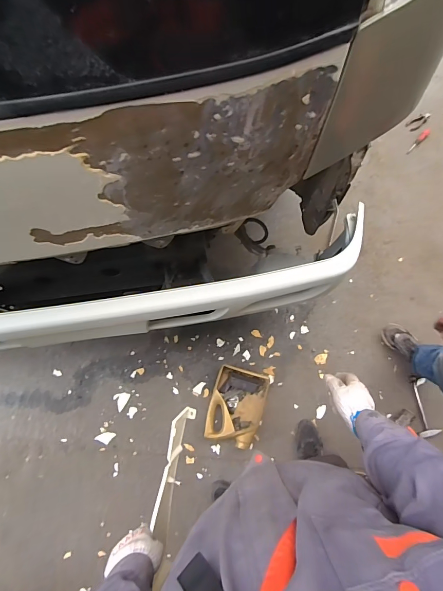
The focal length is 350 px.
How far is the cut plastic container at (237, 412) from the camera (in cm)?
137.7
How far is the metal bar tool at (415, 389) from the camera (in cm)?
140.7
